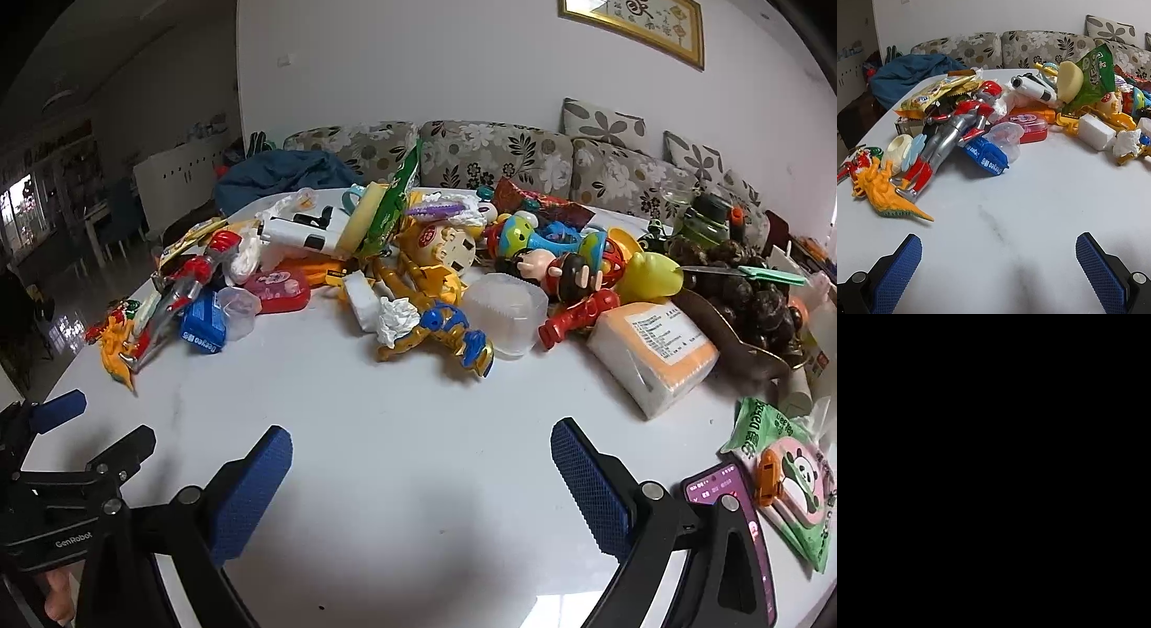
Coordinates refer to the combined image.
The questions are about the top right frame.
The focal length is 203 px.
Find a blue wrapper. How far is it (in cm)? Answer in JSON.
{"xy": [987, 159], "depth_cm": 20.9}
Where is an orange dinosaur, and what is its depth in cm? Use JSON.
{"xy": [886, 192], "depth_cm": 18.1}
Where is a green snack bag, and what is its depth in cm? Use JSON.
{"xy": [1094, 71], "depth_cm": 24.3}
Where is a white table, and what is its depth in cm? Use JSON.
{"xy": [998, 218], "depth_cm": 18.8}
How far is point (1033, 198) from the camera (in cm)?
20.3
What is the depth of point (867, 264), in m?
0.15
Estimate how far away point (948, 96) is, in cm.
25.8
